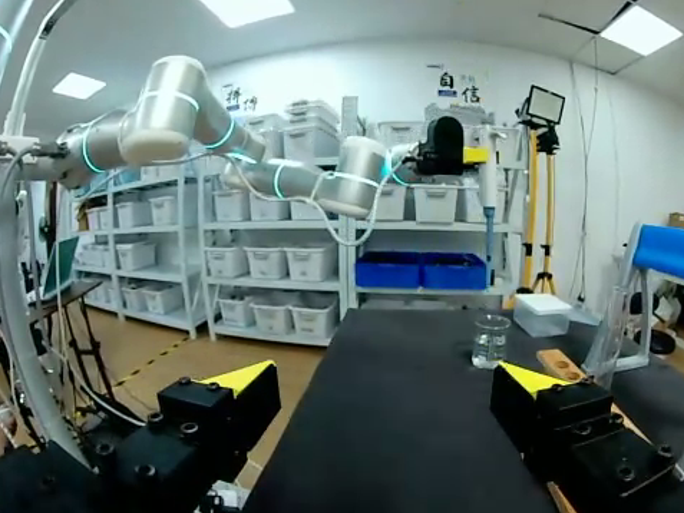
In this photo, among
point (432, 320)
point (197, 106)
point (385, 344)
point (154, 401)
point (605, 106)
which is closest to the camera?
point (197, 106)

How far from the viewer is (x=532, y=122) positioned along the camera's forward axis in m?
1.431

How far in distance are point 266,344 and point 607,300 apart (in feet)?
10.254

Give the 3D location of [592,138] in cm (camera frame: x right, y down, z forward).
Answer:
(222.7, -111.6, 188.8)

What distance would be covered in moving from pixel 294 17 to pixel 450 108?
1.523 metres

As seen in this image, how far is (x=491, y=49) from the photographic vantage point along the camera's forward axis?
1997 millimetres

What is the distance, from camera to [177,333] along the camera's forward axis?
2.434 m

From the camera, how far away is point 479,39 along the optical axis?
1.966 metres

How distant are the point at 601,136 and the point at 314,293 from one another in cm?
296.1

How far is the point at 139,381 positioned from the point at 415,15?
3.330 m

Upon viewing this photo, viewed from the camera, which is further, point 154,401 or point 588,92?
point 588,92

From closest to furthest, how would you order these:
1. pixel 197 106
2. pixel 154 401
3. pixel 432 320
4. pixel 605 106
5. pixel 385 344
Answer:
pixel 197 106
pixel 385 344
pixel 432 320
pixel 154 401
pixel 605 106

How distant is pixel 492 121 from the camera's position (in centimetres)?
209.1

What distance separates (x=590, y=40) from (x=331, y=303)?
3.124 m

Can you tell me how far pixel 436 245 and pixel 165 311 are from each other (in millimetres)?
2557

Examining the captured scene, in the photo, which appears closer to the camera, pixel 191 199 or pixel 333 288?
pixel 333 288

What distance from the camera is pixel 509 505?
7.09 inches

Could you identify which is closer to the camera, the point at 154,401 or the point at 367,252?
the point at 154,401

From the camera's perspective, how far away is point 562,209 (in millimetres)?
2055

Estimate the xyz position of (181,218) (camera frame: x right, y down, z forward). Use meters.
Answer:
(-1.310, -0.303, 2.194)

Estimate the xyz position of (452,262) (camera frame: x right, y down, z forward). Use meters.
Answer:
(0.807, 0.046, 2.120)

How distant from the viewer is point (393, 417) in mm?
358

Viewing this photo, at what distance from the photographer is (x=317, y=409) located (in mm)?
386
